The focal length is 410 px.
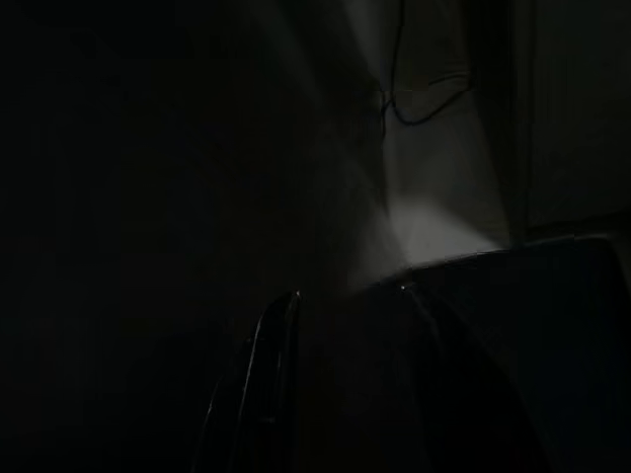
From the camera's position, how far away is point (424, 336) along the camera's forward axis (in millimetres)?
88

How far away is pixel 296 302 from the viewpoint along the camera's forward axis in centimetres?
11.0

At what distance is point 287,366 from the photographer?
0.076m

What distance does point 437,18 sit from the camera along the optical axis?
2.631 ft

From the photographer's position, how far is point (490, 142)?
81.3cm

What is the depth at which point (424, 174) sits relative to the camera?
0.863 m

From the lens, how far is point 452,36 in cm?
80.4

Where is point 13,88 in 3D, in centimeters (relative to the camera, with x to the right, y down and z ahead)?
(-8.7, -4.2, 11.7)

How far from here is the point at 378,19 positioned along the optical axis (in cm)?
81.8

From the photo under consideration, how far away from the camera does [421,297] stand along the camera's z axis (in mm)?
105
